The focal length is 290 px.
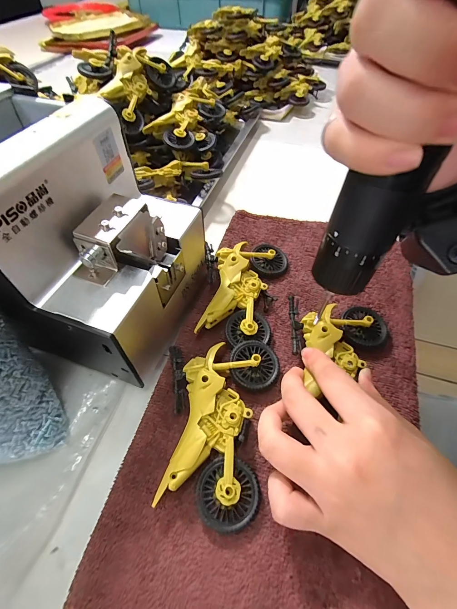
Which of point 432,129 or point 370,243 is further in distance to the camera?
point 370,243

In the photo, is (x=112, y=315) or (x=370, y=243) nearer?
(x=370, y=243)

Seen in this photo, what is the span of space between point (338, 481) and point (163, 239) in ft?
0.574

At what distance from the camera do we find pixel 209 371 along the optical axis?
0.204m

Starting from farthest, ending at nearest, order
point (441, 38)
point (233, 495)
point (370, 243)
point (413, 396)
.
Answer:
1. point (413, 396)
2. point (233, 495)
3. point (370, 243)
4. point (441, 38)

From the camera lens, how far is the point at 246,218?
1.108ft

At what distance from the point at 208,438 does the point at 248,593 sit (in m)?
0.078

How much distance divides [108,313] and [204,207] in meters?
0.218

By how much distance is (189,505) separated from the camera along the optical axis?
176 mm

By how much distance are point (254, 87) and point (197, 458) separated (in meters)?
0.580

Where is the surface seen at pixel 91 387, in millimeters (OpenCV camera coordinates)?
(-105, 64, 225)

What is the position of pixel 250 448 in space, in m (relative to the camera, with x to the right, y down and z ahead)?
(0.014, 0.096, 0.196)

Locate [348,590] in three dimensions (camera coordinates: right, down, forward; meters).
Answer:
(0.063, 0.150, 0.153)

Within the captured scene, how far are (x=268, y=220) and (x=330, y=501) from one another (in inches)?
10.76

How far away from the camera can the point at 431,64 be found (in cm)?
8.9

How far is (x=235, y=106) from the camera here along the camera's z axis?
462 mm

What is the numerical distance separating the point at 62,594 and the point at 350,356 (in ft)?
0.736

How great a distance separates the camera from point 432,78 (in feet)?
0.302

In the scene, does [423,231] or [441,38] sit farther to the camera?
[423,231]

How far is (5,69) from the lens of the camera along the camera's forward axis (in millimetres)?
384

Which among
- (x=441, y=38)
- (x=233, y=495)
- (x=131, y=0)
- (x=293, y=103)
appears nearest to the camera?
(x=441, y=38)

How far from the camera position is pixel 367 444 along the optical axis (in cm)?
14.2

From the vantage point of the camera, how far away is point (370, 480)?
5.42 inches
